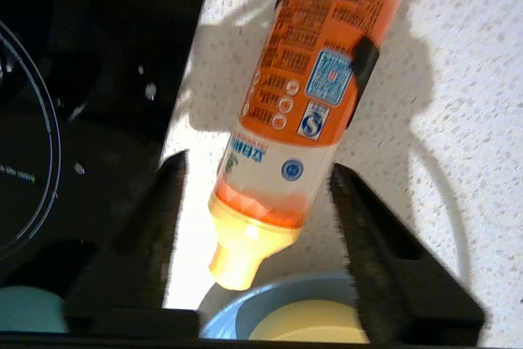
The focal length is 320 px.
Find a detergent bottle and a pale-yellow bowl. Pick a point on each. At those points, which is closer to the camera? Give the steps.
Detergent bottle: at (293, 111), depth ≈ 13.1 cm
Pale-yellow bowl: at (305, 330), depth ≈ 17.4 cm
Comparison: 13.1 < 17.4
Closer to the camera: detergent bottle
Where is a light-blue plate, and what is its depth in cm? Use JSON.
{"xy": [227, 315], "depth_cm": 20.1}
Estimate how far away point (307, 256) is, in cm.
19.7
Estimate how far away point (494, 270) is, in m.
0.194
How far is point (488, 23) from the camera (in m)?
0.162
